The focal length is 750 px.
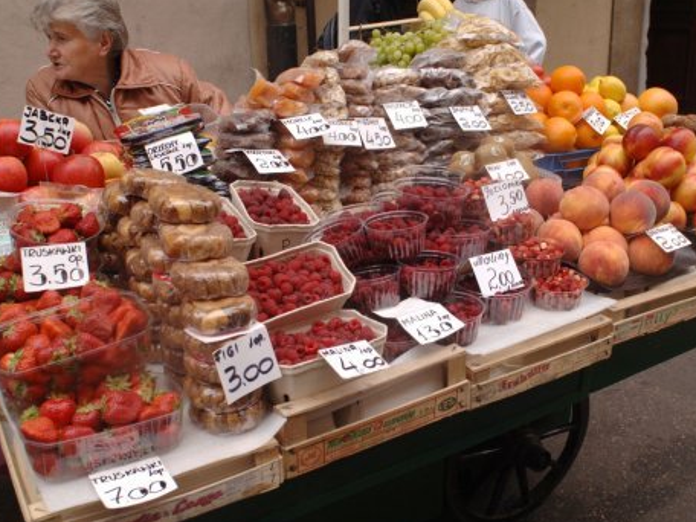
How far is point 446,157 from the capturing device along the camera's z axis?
2664 millimetres

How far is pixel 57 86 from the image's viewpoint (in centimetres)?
308

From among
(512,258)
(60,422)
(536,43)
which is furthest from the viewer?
(536,43)

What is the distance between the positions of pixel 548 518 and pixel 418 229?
157cm

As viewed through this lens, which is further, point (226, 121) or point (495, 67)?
point (495, 67)

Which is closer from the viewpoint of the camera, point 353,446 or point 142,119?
point 353,446

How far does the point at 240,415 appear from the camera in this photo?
1454mm

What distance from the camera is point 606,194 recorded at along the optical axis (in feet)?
7.71

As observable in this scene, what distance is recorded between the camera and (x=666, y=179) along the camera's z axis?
7.99 ft

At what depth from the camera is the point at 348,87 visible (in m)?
2.57

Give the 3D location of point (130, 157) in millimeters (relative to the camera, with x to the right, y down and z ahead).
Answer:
(-642, -304, 2223)

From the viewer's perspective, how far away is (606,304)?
2017 mm

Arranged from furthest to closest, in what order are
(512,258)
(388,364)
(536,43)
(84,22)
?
(536,43) → (84,22) → (512,258) → (388,364)

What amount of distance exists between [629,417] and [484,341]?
6.96 ft

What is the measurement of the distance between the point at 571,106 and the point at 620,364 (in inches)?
51.1

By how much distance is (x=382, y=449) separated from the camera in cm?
168

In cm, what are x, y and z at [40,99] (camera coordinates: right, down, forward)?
(-126, -66, 308)

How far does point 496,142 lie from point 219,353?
1578 millimetres

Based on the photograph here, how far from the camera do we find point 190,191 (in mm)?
1562

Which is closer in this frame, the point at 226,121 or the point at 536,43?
the point at 226,121

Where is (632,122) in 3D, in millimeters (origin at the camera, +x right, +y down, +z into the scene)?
(1164, -565, 3042)

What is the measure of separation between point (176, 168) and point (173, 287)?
627mm

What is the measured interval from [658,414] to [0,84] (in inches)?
163
